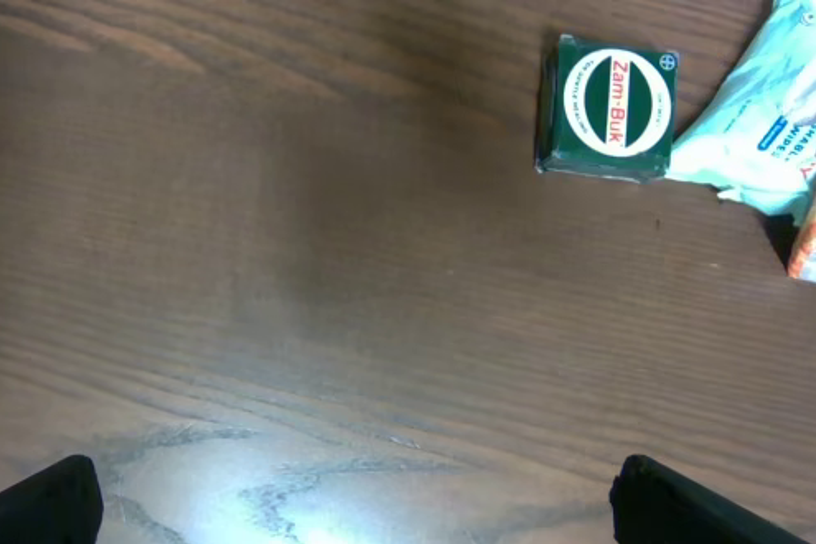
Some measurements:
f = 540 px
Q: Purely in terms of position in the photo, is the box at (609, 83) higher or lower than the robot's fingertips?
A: In the photo, the box at (609, 83) appears higher than the robot's fingertips.
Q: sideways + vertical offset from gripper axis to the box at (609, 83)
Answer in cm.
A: Shift 12.7 centimeters right and 5.2 centimeters up.
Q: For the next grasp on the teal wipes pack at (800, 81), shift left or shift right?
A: Right, judging by the image.
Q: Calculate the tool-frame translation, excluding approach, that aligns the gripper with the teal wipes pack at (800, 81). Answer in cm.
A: Go 22.2 centimeters right and 5.3 centimeters up.
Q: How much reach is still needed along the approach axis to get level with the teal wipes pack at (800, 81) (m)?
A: About 0.212 meters along the axis.
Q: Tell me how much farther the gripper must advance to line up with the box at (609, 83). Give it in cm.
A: 21.1 centimeters along the approach axis.
